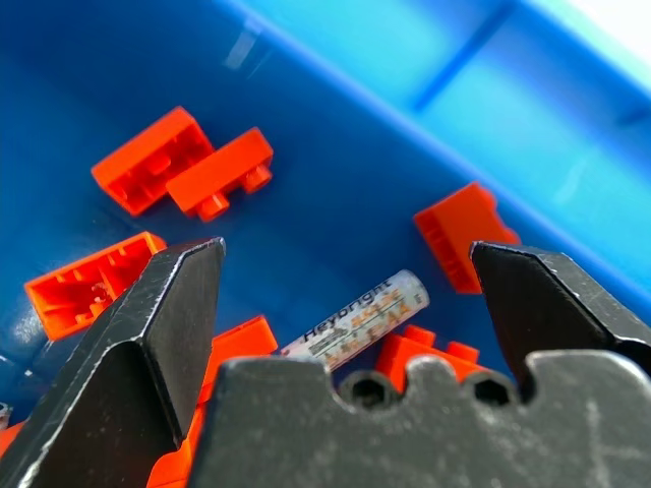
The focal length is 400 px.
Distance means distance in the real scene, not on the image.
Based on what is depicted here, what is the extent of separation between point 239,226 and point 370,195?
47 millimetres

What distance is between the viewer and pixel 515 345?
0.083 metres

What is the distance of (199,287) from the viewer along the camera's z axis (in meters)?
0.084

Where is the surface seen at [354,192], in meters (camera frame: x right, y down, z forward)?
(0.012, -0.018, 0.143)

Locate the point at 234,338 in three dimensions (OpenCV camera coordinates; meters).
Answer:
(-0.028, 0.031, 0.131)

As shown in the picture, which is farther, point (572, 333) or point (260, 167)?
point (260, 167)

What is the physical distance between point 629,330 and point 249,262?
0.108 m

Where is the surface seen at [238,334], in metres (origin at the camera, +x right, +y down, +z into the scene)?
(-0.027, 0.030, 0.132)

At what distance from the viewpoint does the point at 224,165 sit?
0.128 metres

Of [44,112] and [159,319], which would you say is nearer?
[159,319]

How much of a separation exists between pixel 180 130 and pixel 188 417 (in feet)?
0.277

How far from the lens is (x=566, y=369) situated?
0.053m

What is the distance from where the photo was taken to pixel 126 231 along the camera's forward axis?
13.3 centimetres

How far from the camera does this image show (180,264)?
0.075m

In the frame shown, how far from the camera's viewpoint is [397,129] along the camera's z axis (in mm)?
139

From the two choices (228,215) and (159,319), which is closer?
(159,319)

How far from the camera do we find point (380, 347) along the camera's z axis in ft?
0.481

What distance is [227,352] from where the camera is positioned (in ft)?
0.425

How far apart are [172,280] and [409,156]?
0.098 m

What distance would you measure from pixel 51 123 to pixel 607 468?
6.41 inches

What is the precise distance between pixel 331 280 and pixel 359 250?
15 mm
